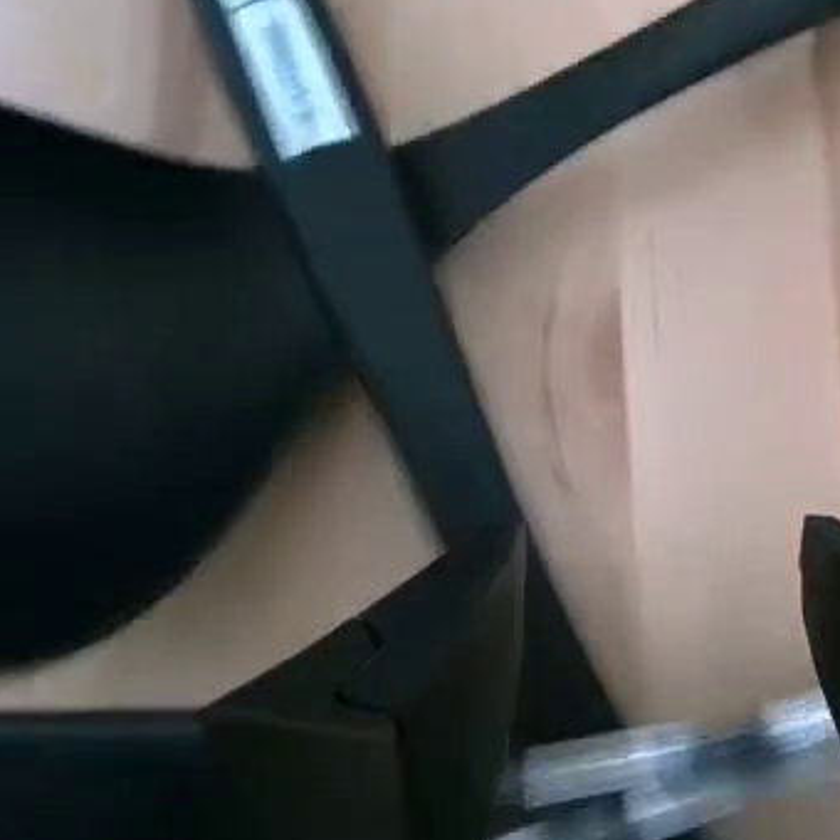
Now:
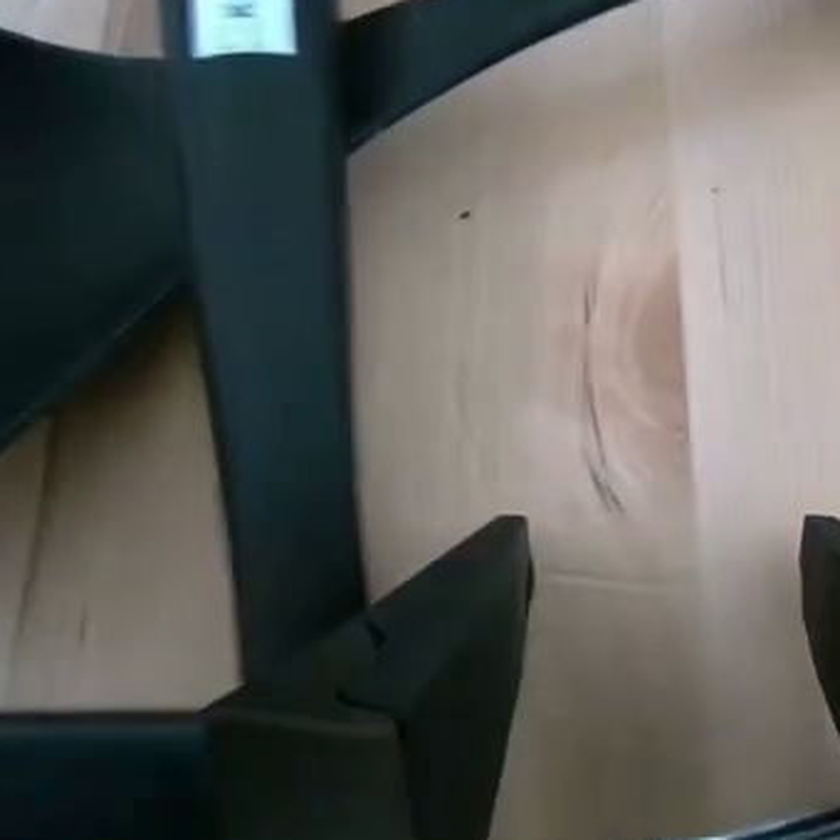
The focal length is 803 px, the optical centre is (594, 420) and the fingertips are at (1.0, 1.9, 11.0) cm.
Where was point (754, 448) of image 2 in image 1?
[680, 441]
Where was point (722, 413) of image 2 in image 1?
[654, 415]
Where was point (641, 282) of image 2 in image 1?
[588, 313]
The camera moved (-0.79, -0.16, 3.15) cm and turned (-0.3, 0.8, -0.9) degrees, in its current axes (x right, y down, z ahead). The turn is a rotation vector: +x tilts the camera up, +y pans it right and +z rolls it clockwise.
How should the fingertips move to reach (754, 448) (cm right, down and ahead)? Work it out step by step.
In image 1: (680, 441)
Lens distortion: small
With the camera's turn undone = (680, 441) rotated by (0.3, -0.8, 0.9) degrees = (668, 438)
Disparity in x = 668 − 754 = -86 px
Pixels from centre = 668 − 594 = 74 px
Depth = (focal length × move right − pixels from centre × move ahead) ÷ disparity = (803 × (-0.79) − 74 × 3.15) ÷ (-86) = (-634.37 − 233.1) ÷ (-86) = -867.47 ÷ (-86) = 10.1 cm
Right of the camera = (x − centre x) × depth ÷ focal length = (754 − 594) × 10.1 ÷ 803 = 2.0 cm
Down from the camera = (y − centre y) × depth ÷ focal length = (448 − 420) × 10.1 ÷ 803 = 0.4 cm
From the fingertips = (right, down, depth) − fingertips = (2.0, 0.4, 10.1) − (1.0, 1.9, 11.0) = (1.0, -1.5, -0.9) cm
Between the fingers? maybe
